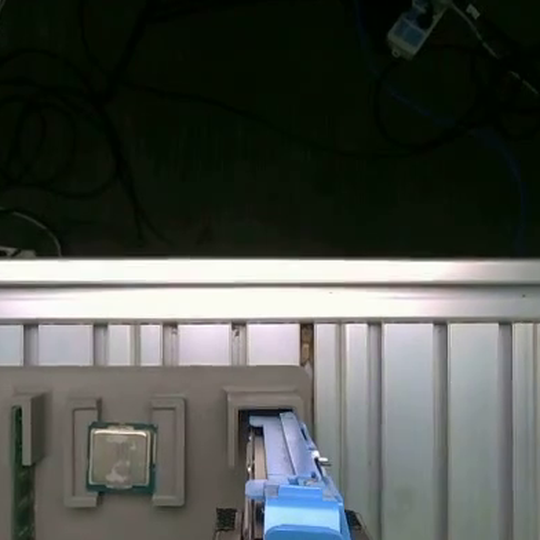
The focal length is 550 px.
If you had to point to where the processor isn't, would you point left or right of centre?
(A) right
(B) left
A
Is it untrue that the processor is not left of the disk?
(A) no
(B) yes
B
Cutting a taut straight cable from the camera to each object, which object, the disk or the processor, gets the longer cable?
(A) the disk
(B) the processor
B
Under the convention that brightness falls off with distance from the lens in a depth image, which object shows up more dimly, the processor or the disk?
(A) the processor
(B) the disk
A
